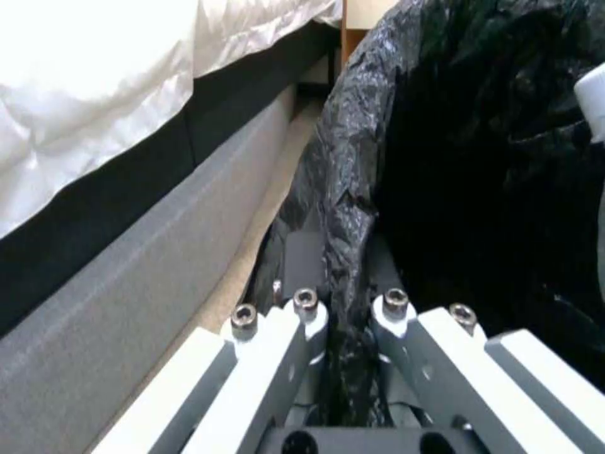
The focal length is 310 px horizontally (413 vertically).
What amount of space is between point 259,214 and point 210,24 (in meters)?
0.408

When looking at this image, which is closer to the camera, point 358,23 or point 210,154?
point 210,154

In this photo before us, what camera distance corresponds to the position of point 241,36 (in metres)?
0.561

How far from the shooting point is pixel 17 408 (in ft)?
1.060

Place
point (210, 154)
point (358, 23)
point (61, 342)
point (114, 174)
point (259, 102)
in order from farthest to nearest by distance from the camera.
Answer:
point (358, 23) > point (259, 102) > point (210, 154) > point (114, 174) > point (61, 342)

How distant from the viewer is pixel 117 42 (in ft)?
1.062

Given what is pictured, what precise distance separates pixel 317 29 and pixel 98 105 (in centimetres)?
83.5

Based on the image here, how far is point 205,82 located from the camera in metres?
0.535

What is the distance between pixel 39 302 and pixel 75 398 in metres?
0.105

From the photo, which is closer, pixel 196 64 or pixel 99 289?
pixel 99 289

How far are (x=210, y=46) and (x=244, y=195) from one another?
0.279 meters

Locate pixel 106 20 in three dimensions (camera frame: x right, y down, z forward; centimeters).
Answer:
(-19.9, -15.7, 30.9)

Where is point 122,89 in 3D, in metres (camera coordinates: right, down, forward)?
(-0.200, -0.114, 0.340)

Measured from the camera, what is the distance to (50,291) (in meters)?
0.351

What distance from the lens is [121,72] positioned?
33.3 centimetres

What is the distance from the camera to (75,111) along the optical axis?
30.5 centimetres

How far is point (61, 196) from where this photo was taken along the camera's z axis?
34.0 cm
